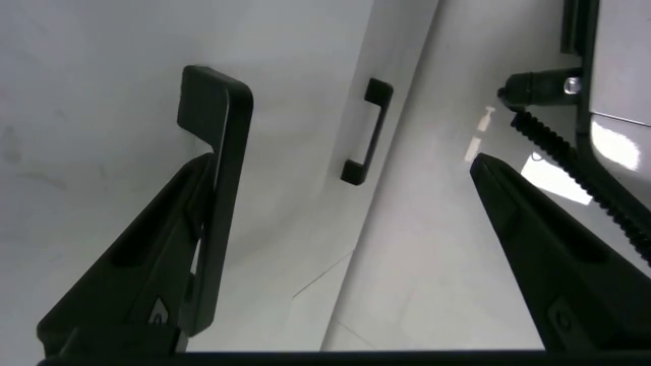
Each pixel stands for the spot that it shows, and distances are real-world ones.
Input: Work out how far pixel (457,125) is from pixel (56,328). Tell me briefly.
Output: Just about 47.7 cm.
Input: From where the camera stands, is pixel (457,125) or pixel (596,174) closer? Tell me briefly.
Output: Pixel (596,174), by the look of it.
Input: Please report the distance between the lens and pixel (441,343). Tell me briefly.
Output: Close to 55.1 cm.
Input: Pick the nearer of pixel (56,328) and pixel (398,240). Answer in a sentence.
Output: The nearer one is pixel (56,328).
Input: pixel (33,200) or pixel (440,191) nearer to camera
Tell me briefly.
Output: Pixel (33,200), by the look of it.
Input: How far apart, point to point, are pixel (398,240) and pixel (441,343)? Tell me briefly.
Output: Just about 18.6 cm.
